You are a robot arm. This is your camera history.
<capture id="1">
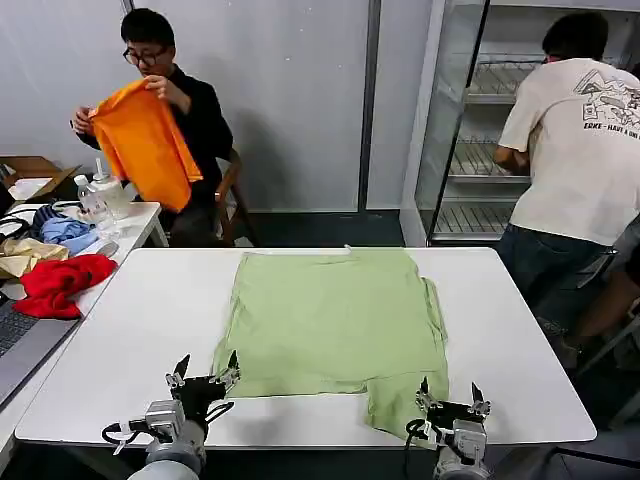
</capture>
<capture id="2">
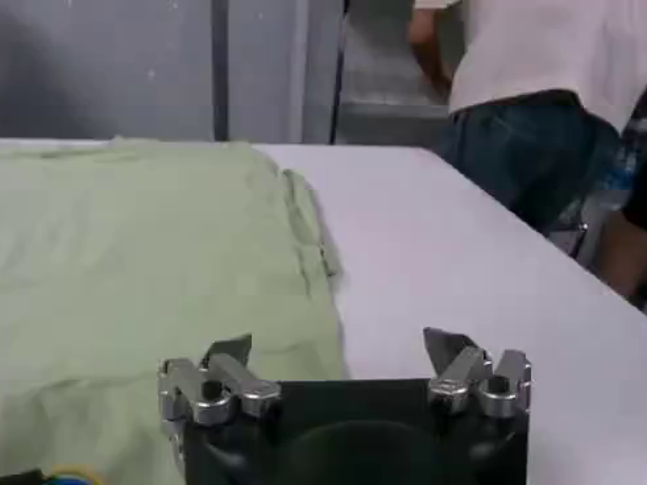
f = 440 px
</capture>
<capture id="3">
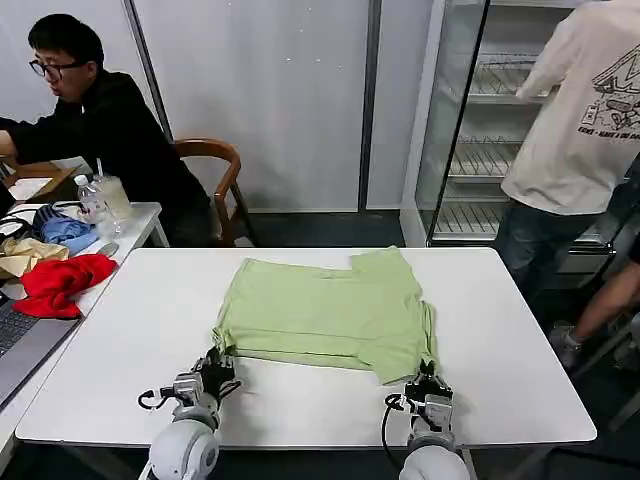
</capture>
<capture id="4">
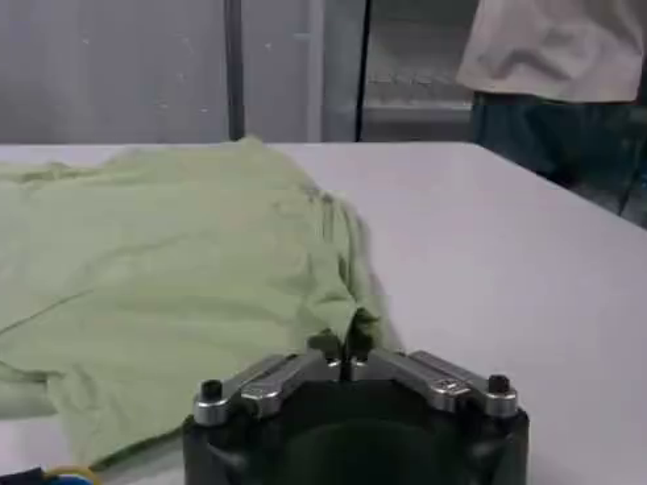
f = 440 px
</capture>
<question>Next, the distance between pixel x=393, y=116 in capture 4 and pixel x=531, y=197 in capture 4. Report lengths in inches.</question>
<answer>Approximately 50.0 in.</answer>
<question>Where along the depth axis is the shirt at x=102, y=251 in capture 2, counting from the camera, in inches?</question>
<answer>The depth is 15.1 in.</answer>
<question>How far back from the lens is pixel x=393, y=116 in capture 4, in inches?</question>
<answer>64.7 in or so.</answer>
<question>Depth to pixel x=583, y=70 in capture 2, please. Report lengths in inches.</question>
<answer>It's about 26.0 in away.</answer>
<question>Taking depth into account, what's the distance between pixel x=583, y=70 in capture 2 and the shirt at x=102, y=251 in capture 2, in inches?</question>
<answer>approx 27.9 in</answer>
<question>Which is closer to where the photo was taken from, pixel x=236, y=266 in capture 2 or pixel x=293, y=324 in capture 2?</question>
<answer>Pixel x=293, y=324 in capture 2 is closest.</answer>
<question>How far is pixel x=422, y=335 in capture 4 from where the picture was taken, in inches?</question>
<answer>9.6 in.</answer>
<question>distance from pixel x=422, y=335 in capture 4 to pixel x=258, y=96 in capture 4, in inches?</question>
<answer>approx 66.1 in</answer>
